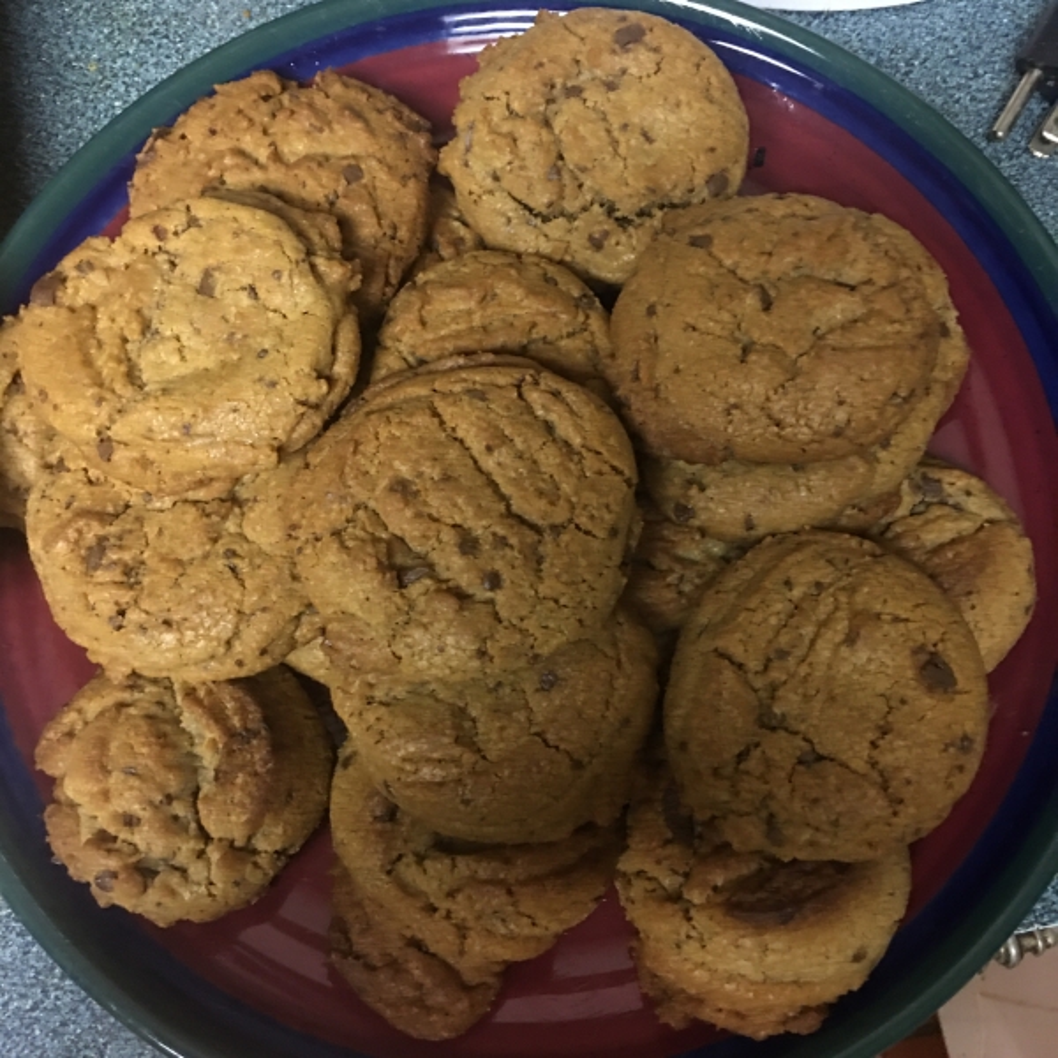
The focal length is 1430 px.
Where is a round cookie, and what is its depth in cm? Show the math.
Location: (464, 521)
Endpoints: (302, 581), (630, 454)
Size in the image = sqrt((630 - 302)^2 + (581 - 454)^2) = 352 px
Actual size ≈ 7.3 cm
Distance from the camera = focal length * actual size / size in the image = 1430 * 7.3 / 352 = 29.7 cm
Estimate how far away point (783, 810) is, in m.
0.30
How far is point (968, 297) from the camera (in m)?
0.33
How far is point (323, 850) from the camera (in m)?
0.33
